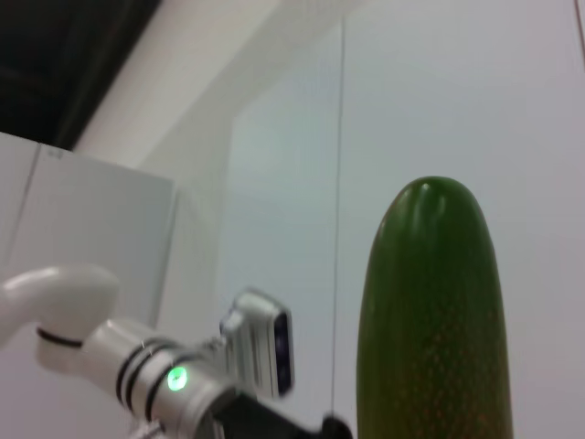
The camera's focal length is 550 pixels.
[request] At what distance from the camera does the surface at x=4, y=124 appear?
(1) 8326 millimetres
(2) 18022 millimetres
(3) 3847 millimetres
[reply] 3
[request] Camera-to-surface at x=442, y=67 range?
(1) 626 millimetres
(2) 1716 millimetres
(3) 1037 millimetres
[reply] 1
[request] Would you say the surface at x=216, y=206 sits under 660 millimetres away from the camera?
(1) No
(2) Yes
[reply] 1
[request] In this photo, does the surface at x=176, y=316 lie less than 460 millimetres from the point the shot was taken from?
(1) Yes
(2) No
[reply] 2
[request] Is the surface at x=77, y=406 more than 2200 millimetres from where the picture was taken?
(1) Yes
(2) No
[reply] 2
